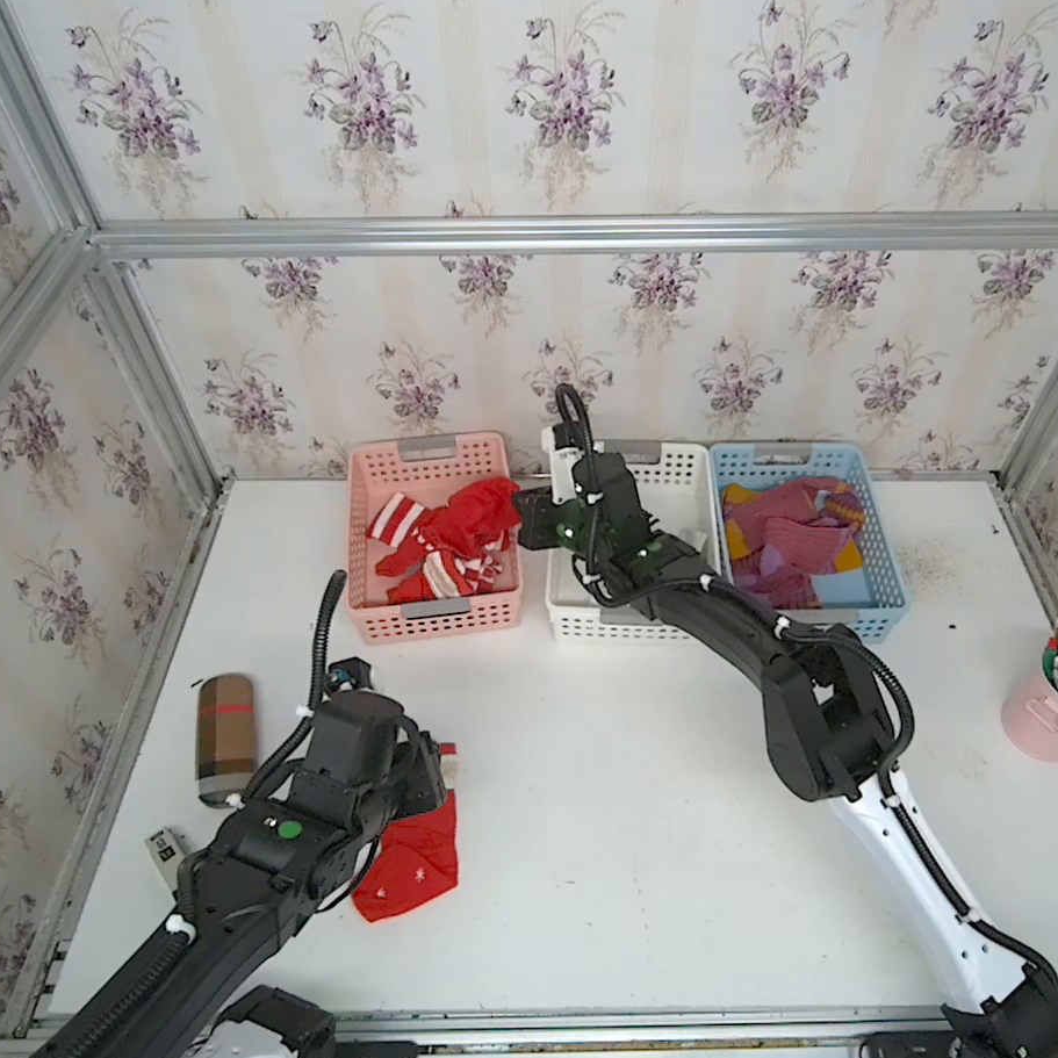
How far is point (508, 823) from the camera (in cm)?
89.7
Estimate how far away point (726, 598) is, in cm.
77.1
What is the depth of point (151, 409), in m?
1.108
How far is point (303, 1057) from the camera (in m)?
0.639
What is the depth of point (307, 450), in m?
1.204
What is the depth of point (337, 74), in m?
0.857
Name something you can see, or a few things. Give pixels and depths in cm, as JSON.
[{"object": "pink pen cup", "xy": [1055, 710], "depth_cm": 88.0}]
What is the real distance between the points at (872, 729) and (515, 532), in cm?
44.7
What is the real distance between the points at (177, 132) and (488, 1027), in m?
0.948
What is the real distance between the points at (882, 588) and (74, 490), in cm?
95.6
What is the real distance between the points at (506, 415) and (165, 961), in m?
0.817
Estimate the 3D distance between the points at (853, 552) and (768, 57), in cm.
58.3
